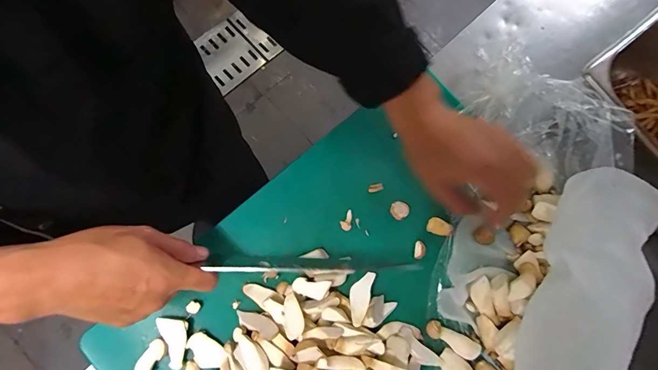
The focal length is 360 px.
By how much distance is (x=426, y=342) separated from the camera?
390 mm

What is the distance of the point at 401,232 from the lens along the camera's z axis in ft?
1.360

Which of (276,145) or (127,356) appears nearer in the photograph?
(127,356)

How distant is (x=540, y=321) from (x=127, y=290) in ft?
1.155

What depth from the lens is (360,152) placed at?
0.438 metres

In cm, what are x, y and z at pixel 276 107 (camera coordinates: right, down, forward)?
(-19.8, -29.7, 138.4)

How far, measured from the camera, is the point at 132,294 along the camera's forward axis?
28.3 centimetres

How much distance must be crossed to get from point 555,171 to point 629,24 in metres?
0.306

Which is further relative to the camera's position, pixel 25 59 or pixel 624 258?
pixel 624 258

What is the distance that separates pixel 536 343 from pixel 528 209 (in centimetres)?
15.3

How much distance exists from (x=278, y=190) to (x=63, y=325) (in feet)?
3.616

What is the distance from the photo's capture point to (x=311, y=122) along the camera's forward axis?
1.374 meters

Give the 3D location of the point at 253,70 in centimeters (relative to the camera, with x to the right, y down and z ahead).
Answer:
(-29.0, -44.2, 140.2)

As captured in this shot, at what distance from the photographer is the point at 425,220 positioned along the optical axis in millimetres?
416

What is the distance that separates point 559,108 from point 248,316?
15.20 inches

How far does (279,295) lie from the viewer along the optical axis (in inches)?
15.23

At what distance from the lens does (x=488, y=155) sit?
1.058 ft

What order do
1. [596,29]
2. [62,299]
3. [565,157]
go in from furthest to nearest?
[596,29] → [565,157] → [62,299]

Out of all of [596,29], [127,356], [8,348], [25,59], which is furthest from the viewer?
[8,348]

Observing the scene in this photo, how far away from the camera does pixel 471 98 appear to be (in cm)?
44.9

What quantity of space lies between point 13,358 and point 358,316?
132.3 cm

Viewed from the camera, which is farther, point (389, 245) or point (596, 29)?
point (596, 29)

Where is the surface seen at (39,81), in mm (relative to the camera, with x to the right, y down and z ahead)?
(-202, -72, 254)
